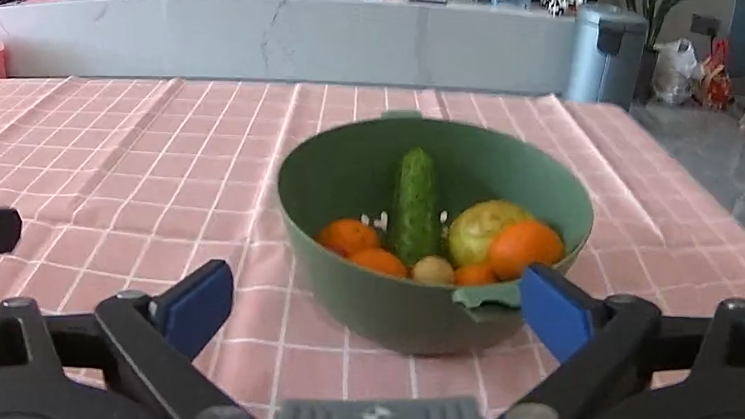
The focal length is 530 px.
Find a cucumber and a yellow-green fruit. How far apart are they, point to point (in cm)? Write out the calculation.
Cucumber: at (417, 215), depth ≈ 33.8 cm
Yellow-green fruit: at (482, 232), depth ≈ 31.3 cm
Offset in the image plane ≈ 3.9 cm
Depth offset = 33.8 - 31.3 = 2.5 cm
Distance = √(offset in the image plane² + depth offset²) = √(3.9² + 2.5²) = 4.6 cm
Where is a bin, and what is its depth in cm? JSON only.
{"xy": [608, 54], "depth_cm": 147.1}
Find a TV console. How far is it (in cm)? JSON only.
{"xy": [220, 36], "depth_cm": 175.7}
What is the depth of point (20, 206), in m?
0.38
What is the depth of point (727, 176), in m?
1.38
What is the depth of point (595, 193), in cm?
47.0
